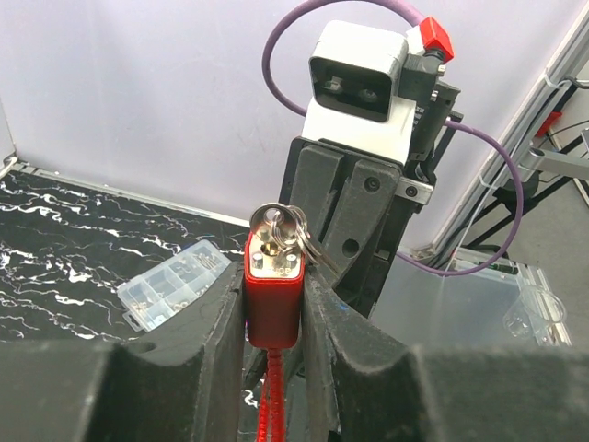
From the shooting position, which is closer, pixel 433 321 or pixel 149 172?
pixel 433 321

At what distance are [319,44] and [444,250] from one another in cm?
81.5

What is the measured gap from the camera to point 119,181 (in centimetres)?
94.5

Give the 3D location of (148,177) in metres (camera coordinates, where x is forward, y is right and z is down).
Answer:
(0.924, -0.344, -0.103)

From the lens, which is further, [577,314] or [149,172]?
[577,314]

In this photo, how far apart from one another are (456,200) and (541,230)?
203.7 centimetres

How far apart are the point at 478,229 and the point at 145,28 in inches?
72.25

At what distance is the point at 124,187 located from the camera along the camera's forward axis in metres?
0.95

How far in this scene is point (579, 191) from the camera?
296.8cm

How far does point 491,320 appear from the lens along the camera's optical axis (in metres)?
0.86

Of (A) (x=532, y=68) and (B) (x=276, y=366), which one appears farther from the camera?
(A) (x=532, y=68)

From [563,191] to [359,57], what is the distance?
3.37 meters

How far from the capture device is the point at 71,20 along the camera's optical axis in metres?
0.71

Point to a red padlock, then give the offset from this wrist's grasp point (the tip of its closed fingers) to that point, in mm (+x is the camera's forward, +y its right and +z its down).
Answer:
(273, 308), offset (-27, 2, 8)

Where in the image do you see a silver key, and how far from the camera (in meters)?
(276,224), 0.125 meters

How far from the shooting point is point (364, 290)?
227 millimetres

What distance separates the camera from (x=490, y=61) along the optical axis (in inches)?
26.56

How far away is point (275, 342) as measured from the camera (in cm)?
13.0

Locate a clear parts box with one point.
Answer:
[172,285]

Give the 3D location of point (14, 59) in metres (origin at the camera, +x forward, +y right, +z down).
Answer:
(0.774, -0.565, -0.326)
